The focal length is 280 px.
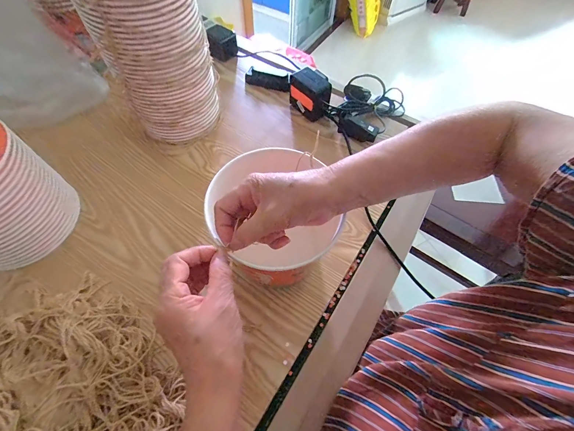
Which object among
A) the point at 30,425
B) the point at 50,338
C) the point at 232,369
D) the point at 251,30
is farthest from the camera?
the point at 251,30

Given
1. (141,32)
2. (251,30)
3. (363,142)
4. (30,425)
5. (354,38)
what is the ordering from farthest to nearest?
(354,38)
(251,30)
(363,142)
(141,32)
(30,425)

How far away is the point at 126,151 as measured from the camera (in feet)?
1.751

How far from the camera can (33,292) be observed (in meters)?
0.390

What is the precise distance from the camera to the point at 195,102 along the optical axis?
19.59 inches

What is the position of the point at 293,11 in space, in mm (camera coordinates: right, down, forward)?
(42, -1425, 1968)

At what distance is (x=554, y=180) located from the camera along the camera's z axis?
23.7 centimetres

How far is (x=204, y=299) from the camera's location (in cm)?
24.5

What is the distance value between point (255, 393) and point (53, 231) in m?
0.376

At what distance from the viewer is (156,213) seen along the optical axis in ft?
1.536

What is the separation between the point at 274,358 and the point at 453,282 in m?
0.923

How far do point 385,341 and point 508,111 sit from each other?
11.72 inches

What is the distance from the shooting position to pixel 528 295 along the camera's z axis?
0.252 m

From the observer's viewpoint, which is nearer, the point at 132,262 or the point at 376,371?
the point at 376,371

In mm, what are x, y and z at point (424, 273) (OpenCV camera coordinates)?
(530, 224, 1081)

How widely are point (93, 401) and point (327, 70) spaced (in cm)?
281.3

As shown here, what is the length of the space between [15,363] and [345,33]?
2635 mm

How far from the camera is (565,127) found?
10.25 inches

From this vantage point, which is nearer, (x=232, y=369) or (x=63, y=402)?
(x=232, y=369)

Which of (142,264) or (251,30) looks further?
(251,30)

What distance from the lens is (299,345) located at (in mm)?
376

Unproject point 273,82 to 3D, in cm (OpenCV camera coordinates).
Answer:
(-3.1, -29.6, 62.8)

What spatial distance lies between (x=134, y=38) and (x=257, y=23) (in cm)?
240.5
